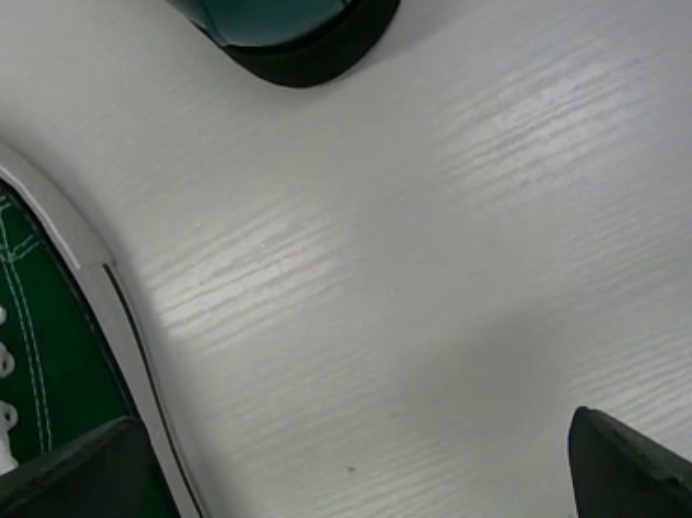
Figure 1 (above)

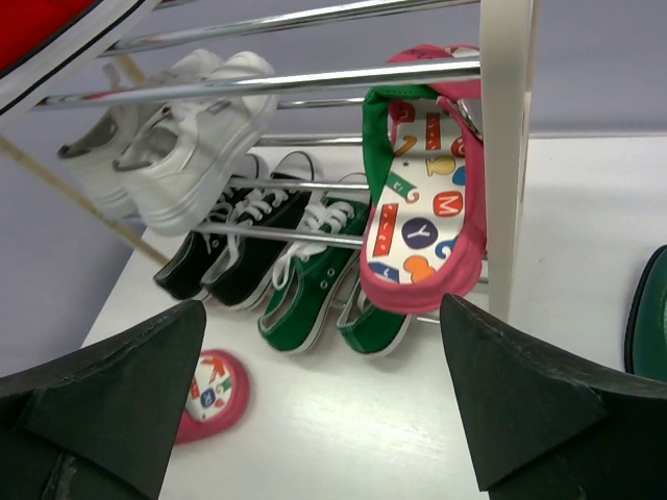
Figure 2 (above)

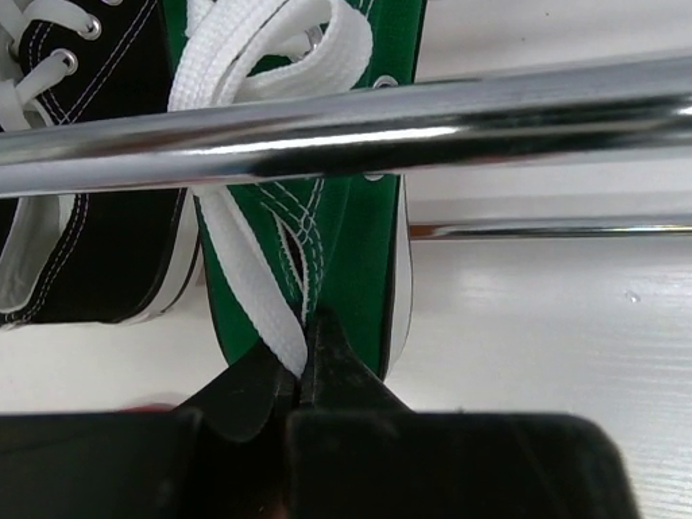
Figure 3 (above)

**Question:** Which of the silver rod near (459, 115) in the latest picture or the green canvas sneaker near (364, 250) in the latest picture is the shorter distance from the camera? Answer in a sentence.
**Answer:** Between the silver rod near (459, 115) in the latest picture and the green canvas sneaker near (364, 250) in the latest picture, the lens is nearest to the silver rod.

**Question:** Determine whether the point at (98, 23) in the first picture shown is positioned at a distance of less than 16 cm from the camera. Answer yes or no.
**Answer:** no

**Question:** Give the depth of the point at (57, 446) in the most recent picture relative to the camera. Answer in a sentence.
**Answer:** The point at (57, 446) in the most recent picture is at a depth of 3 cm.

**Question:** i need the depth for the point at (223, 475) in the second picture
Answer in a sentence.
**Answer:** The photo places the point at (223, 475) in the second picture at a depth of 47 cm.

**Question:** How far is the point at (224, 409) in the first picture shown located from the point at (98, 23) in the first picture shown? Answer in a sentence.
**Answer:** Measured point to point, the point at (224, 409) in the first picture shown and the point at (98, 23) in the first picture shown are 15 cm apart.

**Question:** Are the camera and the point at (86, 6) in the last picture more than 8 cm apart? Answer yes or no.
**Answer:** yes

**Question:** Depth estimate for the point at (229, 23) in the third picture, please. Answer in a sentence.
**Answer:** The camera sees the point at (229, 23) in the third picture at a depth of 9 cm.

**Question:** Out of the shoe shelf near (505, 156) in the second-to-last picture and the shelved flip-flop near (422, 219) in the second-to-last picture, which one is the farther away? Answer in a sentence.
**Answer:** Of the shoe shelf near (505, 156) in the second-to-last picture and the shelved flip-flop near (422, 219) in the second-to-last picture, the camera is farther from the shelved flip-flop.

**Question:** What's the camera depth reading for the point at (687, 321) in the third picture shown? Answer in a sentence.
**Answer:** The distance from the camera to the point at (687, 321) in the third picture shown is 21 cm.

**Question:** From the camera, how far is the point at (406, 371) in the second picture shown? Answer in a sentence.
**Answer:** Looking through the camera, the point at (406, 371) in the second picture shown is about 47 cm away.

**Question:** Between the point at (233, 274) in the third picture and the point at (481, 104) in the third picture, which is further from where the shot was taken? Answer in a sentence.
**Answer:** Seen from the camera, of the point at (481, 104) in the third picture and the point at (233, 274) in the third picture the further one is the point at (233, 274) in the third picture.

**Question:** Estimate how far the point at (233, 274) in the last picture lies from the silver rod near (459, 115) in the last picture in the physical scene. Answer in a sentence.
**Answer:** The distance separating the silver rod near (459, 115) in the last picture and the point at (233, 274) in the last picture is roughly 6 cm.

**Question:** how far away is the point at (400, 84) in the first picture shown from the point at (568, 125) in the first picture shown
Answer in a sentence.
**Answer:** The vector from the point at (568, 125) in the first picture shown to the point at (400, 84) in the first picture shown has a length of 6 cm.

